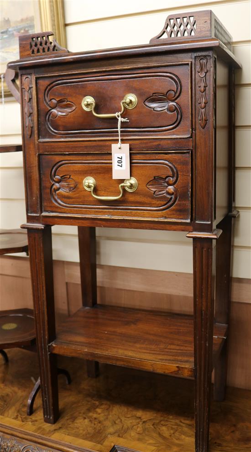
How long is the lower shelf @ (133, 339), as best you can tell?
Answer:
0.37 m.
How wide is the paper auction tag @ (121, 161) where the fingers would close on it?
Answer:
0.03 m.
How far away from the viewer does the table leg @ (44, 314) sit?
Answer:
1.54 m.
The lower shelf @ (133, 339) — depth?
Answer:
1.55 m.
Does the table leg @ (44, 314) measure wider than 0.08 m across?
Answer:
No.
